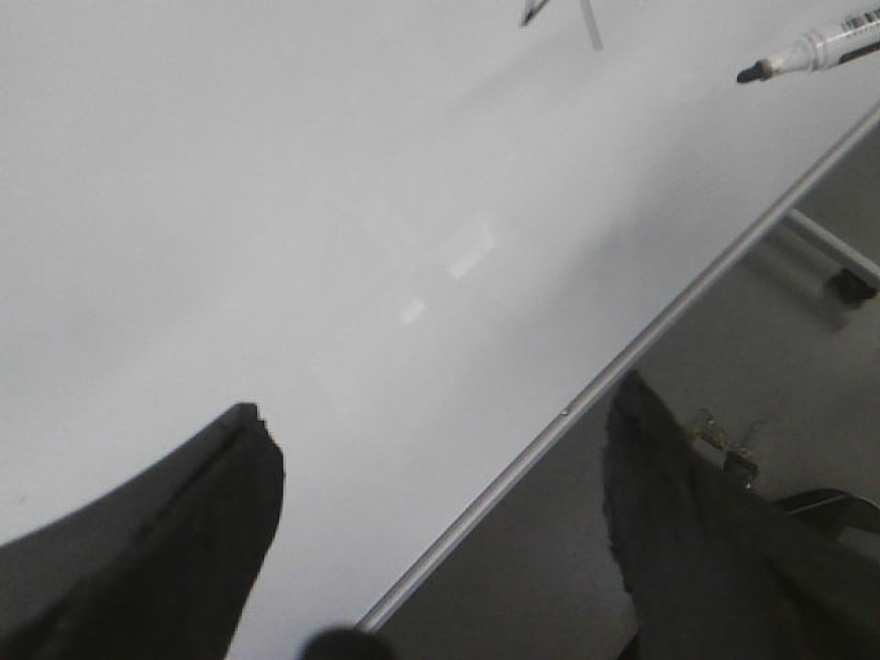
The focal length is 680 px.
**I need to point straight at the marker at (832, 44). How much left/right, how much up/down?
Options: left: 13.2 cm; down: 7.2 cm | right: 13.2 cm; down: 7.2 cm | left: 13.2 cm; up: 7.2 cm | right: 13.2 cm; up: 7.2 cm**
right: 13.2 cm; up: 7.2 cm

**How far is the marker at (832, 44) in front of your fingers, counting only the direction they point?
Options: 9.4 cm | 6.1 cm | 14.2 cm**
14.2 cm

